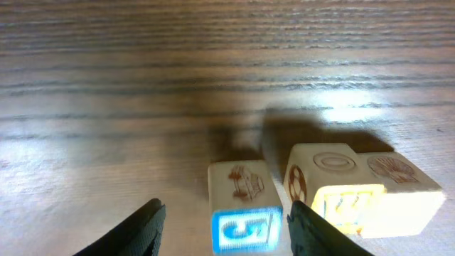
(1) In a mirrored, selfie-style preview of this shot, which way from the blue-faced block located at (245, 203) is the yellowish block located at (400, 216): right or left?
Solution: Left.
(2) Suppose the camera faces due south. Is the yellowish block located at (400, 216) on the west or east side of the blue-faced block located at (245, 203)?
Solution: West.
